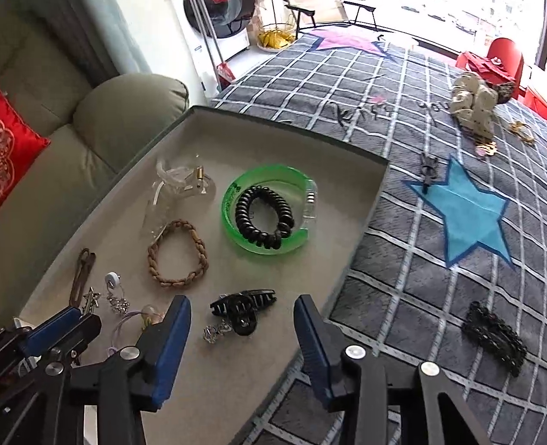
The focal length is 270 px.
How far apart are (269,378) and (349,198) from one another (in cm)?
14.9

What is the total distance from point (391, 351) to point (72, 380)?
0.176 m

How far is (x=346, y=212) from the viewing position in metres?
0.206

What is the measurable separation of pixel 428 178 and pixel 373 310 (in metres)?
0.141

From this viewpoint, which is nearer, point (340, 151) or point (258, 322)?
point (258, 322)

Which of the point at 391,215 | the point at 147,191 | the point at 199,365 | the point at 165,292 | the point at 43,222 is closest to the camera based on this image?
the point at 199,365

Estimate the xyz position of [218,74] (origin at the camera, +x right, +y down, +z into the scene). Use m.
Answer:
(-0.256, -0.750, 1.167)

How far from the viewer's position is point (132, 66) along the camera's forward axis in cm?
69.6

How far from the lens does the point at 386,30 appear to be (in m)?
1.378

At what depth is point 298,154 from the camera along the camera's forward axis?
9.02 inches

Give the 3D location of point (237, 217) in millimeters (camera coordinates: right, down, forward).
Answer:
(-25, -4, 187)

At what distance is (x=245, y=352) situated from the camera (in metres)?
0.157

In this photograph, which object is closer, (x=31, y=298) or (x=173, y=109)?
(x=31, y=298)

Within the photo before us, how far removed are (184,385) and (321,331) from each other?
4.59 inches

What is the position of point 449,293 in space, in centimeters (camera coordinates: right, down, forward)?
(13.6, 5.1, 16.4)

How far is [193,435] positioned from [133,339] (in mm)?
84

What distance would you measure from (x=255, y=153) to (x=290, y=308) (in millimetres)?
148

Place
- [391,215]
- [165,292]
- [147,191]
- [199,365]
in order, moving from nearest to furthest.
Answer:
[199,365], [165,292], [391,215], [147,191]

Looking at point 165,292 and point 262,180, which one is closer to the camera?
point 165,292

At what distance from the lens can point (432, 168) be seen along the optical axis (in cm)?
22.5

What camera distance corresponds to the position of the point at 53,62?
0.582 m

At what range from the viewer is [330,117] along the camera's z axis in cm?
28.0

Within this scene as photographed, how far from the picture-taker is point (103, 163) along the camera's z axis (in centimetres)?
43.5
